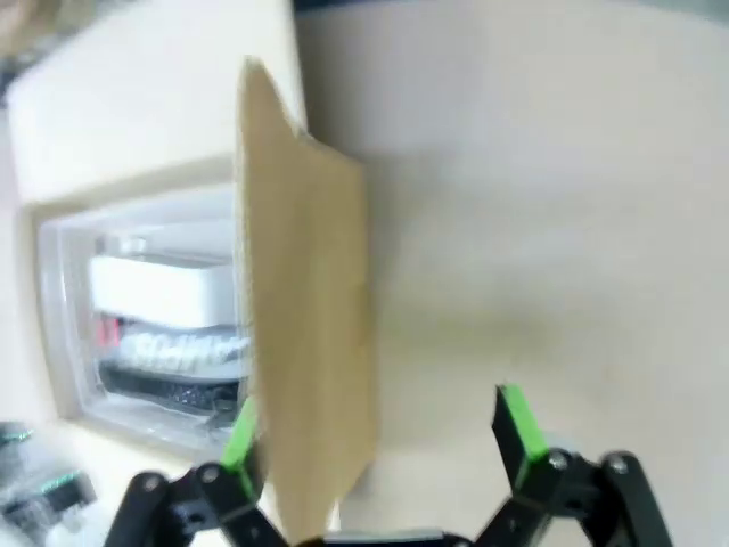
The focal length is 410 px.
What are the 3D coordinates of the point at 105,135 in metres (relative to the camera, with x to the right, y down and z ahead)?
(-0.207, -0.118, 0.266)

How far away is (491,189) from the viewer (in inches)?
11.72

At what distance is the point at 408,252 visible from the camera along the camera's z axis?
1.057 feet

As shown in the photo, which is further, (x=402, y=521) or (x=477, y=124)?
(x=402, y=521)

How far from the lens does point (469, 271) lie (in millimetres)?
310

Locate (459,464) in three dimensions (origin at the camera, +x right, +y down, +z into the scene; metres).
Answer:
(0.082, 0.158, 0.330)

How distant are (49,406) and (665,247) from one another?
0.629 m

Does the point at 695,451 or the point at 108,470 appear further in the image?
the point at 108,470

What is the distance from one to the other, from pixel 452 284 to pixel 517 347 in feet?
0.236

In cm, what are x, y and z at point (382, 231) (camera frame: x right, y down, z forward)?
(1.3, -4.2, 32.6)

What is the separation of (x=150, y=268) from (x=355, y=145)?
0.204 meters

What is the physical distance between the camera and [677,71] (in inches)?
9.34

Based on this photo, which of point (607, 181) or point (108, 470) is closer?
point (607, 181)

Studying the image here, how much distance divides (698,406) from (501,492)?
19.5cm

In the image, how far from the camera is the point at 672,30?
23.2 cm

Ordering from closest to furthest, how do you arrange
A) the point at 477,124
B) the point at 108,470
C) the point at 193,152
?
1. the point at 193,152
2. the point at 477,124
3. the point at 108,470

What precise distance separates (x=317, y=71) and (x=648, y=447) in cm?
44.0

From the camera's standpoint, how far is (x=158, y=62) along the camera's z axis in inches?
9.09

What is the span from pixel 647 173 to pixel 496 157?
12.5cm

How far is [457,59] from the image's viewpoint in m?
0.292

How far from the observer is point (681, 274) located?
258 mm

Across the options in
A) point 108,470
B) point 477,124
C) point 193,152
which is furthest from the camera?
point 108,470

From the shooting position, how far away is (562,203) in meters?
0.283
